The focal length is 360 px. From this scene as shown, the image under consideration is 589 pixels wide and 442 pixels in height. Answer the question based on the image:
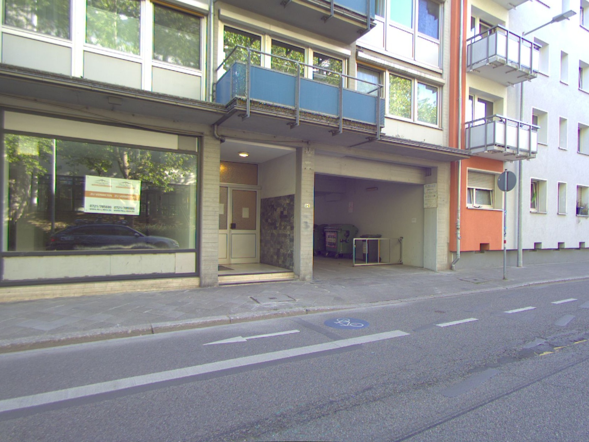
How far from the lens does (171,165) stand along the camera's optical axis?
33.7ft

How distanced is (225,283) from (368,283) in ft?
11.6

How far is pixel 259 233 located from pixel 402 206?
5.61 meters

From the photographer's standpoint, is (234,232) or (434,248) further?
(434,248)

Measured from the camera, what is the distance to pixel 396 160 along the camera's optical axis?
1147 cm

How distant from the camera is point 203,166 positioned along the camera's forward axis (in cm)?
819

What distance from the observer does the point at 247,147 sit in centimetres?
970

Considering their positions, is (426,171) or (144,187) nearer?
(426,171)

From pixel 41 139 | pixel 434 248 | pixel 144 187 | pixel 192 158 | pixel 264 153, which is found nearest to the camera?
pixel 41 139

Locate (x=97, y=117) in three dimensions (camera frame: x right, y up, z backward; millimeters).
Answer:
(-3936, 1983, -7316)

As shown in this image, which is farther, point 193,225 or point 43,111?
point 193,225

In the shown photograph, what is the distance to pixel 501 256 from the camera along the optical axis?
1397cm

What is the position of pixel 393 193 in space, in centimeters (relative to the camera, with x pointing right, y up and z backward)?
(381, 102, -1391)

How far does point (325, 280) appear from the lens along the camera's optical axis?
9383 millimetres

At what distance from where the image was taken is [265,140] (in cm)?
902

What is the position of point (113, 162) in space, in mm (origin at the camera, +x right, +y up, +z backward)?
(-5528, 1703, -11178)

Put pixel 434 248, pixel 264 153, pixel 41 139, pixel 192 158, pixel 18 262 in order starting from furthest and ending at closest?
pixel 434 248 > pixel 264 153 > pixel 192 158 > pixel 41 139 > pixel 18 262

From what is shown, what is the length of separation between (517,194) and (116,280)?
45.7 feet

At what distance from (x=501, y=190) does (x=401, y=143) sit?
232 inches

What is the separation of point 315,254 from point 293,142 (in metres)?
7.48

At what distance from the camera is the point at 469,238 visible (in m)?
12.7

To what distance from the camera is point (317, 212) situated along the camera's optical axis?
729 inches

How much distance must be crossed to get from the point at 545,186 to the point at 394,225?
6.99 metres
